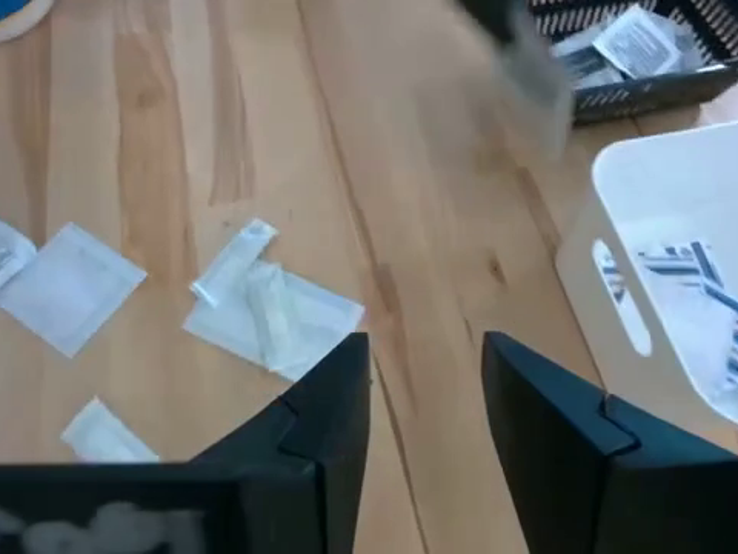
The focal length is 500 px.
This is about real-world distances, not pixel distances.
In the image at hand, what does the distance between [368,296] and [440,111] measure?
14.9cm

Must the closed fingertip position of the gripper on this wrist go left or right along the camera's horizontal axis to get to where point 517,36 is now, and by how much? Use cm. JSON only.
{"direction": "right", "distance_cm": 3.8}

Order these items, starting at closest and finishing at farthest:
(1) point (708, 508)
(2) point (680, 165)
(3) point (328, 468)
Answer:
(1) point (708, 508), (3) point (328, 468), (2) point (680, 165)

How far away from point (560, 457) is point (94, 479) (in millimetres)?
58

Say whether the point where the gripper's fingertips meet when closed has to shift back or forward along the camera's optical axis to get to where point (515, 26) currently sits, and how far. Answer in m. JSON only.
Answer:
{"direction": "forward", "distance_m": 0.066}

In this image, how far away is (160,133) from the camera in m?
0.342

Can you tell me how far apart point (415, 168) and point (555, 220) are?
96 millimetres

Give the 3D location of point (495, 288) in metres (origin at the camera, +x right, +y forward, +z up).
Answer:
(0.075, 0.292, -0.007)

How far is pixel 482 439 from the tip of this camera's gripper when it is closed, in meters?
0.168

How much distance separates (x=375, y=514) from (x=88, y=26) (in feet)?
1.313

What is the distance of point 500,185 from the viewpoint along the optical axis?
0.323 m

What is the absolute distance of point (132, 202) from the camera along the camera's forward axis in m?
0.318

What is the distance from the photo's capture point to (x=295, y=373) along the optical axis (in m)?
0.271

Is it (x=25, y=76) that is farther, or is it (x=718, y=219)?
(x=25, y=76)

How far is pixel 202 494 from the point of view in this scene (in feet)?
0.117

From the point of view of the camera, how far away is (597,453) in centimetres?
6.0

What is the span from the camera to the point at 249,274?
0.296m

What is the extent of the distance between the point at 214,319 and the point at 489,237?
0.170 m

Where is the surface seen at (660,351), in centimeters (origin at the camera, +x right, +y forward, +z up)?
(12.2, 20.3, -3.1)

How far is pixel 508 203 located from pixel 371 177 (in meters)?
0.090

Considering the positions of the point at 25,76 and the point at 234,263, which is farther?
the point at 25,76

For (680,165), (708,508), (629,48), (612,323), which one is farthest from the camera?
(629,48)

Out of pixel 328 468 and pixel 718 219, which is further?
pixel 718 219

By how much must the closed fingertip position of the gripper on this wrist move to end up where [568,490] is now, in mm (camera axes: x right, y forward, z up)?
(12, -41, -11)

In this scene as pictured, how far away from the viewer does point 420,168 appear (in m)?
0.329

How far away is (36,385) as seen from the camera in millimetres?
269

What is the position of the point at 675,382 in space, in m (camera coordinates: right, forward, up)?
(0.125, 0.198, -0.043)
